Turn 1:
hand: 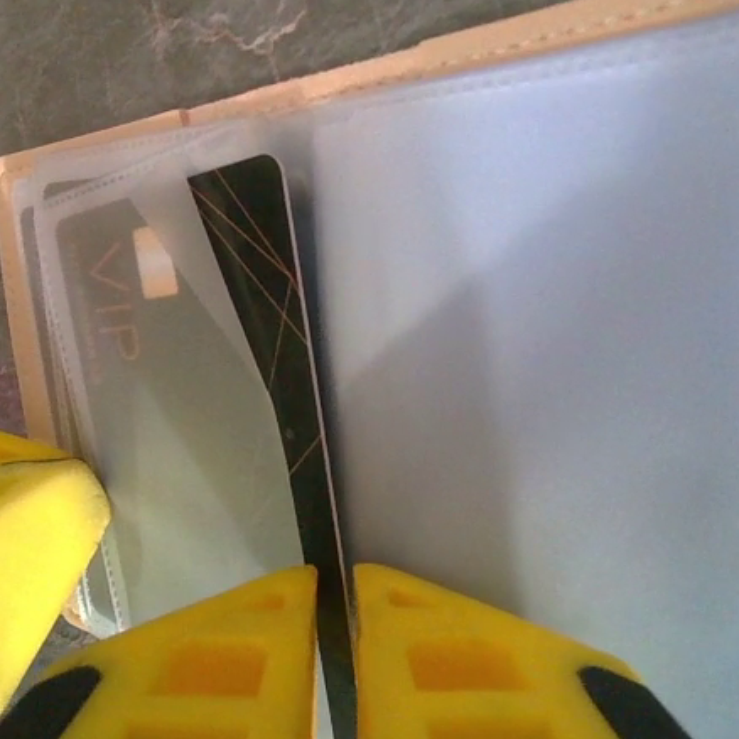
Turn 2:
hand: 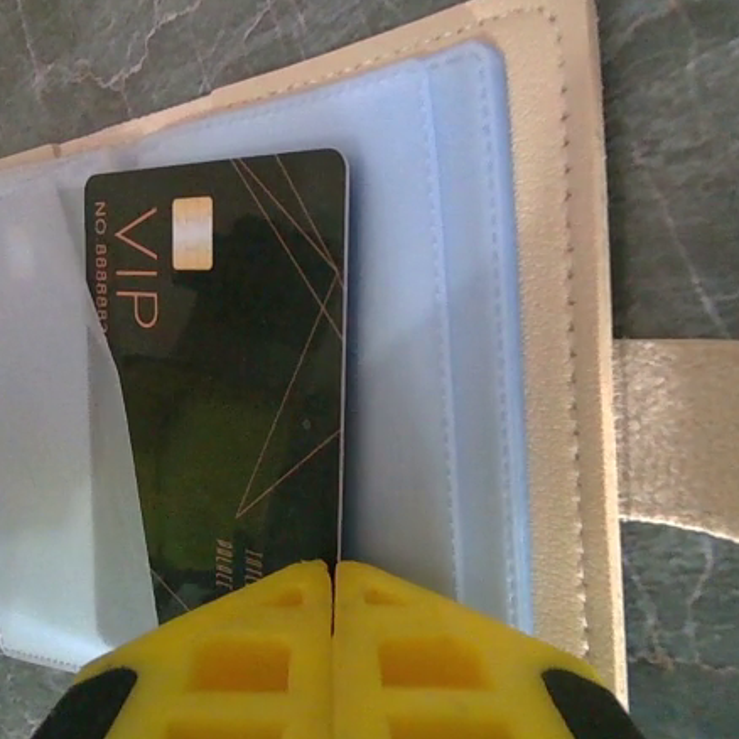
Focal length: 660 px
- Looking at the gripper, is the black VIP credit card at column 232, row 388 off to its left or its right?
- left
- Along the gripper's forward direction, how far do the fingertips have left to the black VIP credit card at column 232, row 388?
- ~0.02 m
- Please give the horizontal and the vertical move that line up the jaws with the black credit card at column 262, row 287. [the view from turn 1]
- left by 0.01 m; up by 0.04 m
